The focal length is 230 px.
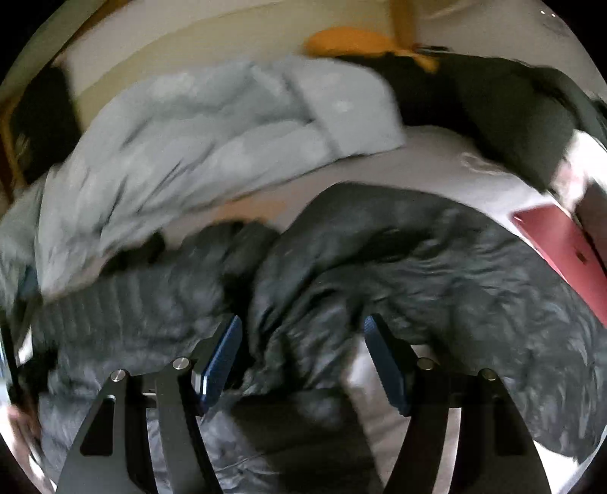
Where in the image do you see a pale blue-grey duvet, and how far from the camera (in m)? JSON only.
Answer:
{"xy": [197, 151], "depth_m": 0.356}

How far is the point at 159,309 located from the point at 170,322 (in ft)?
0.06

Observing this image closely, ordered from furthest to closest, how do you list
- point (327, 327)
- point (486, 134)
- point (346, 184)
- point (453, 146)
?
point (453, 146), point (486, 134), point (346, 184), point (327, 327)

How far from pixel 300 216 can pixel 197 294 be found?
110 mm

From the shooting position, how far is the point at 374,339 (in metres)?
0.10

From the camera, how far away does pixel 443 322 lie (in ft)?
0.48

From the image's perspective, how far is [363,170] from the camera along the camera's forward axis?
0.40 m

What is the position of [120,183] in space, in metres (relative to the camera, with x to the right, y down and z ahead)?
(-0.356, -0.140, 0.334)

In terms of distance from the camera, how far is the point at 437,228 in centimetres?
17.3

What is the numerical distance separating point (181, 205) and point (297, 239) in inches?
12.51

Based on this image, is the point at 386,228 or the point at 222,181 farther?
the point at 222,181

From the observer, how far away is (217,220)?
14.88 inches

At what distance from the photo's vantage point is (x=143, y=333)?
0.18 m

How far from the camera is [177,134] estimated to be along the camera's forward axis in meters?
0.35

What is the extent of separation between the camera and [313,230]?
6.86 inches

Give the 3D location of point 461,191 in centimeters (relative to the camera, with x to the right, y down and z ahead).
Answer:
(25.3, -10.3, 30.1)

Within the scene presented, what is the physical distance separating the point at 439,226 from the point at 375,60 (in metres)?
0.67

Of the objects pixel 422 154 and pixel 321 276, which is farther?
pixel 422 154

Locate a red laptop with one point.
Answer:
[565,243]
